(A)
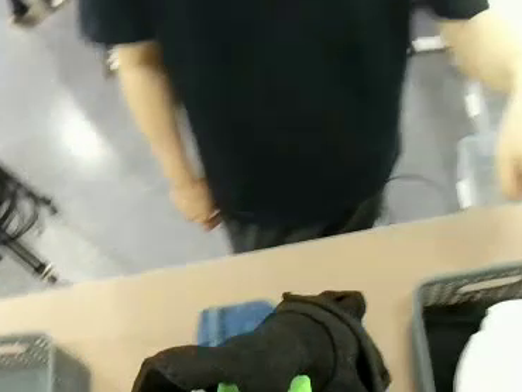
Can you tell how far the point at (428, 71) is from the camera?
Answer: 6.5 feet.
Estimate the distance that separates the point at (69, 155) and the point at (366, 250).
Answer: 5.4 feet.
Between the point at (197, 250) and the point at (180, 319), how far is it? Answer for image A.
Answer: 3.4 feet.
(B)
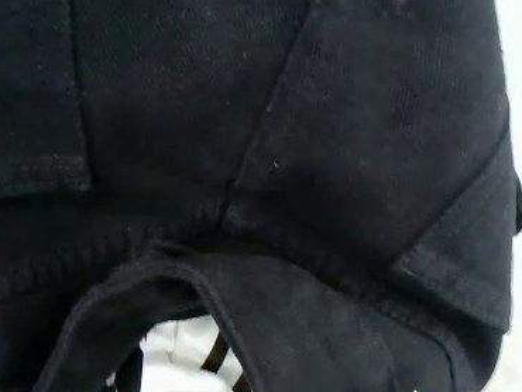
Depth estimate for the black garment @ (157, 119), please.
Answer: 0.4 feet.
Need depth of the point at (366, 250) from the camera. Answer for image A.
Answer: 2.3 feet.
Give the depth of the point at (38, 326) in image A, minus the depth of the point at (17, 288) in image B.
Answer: 2.0 feet.
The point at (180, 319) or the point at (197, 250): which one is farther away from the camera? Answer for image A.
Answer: The point at (197, 250).
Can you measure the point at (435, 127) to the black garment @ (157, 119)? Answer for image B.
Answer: 0.2 feet.
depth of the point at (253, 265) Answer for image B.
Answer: 0.4 feet.
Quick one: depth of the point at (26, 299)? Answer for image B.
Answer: 0.4 feet.
